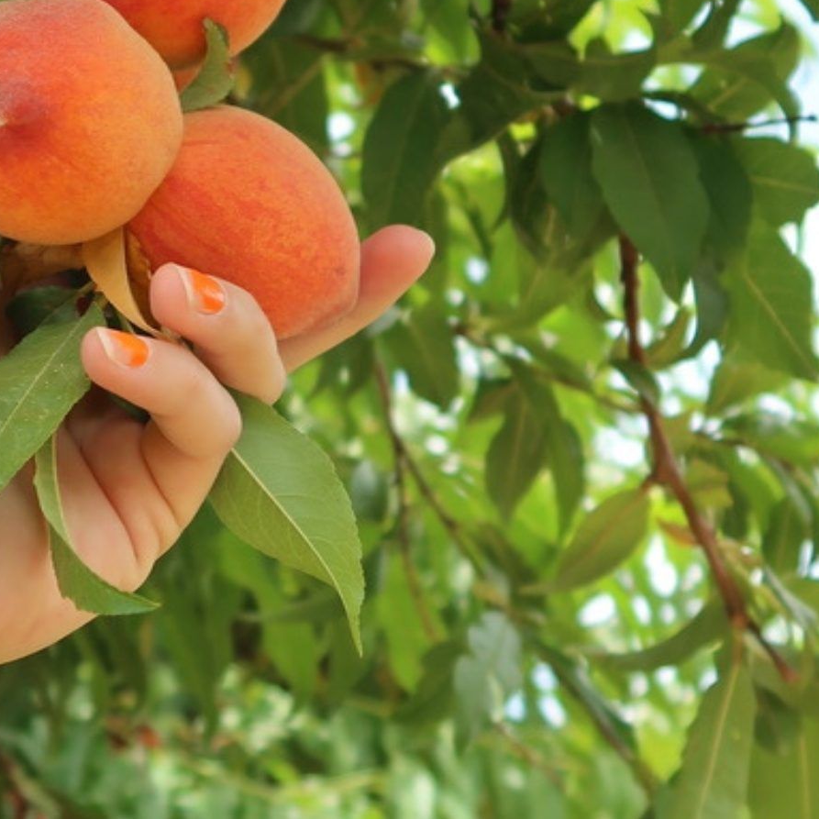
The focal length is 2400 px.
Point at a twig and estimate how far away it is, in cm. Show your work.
Position in the image: (675, 471)
Edge pixels: (621, 236), (790, 683)
Size in the image = sqrt((790 - 621)^2 + (683 - 236)^2) = 478 px
Real size ≈ 16.8 cm
Depth = focal length * real size / size in the image = 2400 * 16.8 / 478 = 84.4 cm
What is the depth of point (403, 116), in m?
0.837
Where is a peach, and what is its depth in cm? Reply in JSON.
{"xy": [49, 119], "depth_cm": 52.6}
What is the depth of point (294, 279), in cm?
55.7
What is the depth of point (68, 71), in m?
0.527
